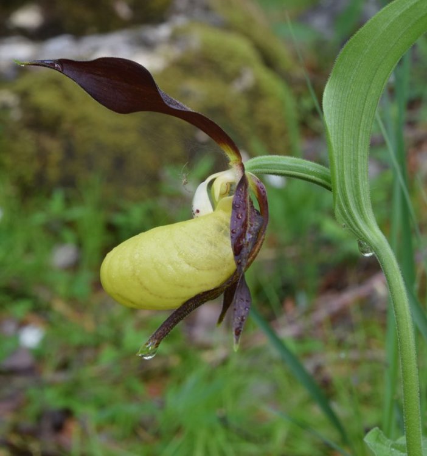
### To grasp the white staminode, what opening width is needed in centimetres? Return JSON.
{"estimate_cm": 0.6}

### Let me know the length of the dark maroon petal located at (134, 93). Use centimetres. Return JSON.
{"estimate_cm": 5.6}

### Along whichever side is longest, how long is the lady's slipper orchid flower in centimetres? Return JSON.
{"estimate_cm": 7.6}

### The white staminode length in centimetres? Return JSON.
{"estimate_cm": 1.6}

